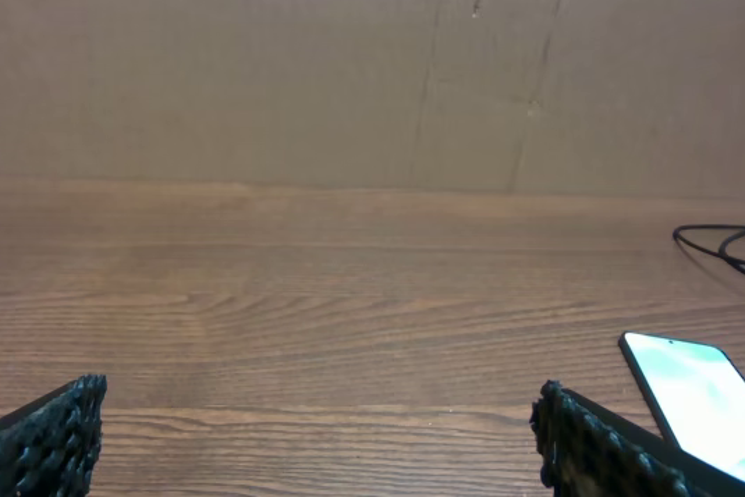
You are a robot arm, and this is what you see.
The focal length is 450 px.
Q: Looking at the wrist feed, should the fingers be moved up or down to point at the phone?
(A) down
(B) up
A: (A) down
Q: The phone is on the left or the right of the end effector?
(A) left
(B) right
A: (B) right
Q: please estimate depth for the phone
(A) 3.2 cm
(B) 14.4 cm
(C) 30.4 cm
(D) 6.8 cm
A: (C) 30.4 cm
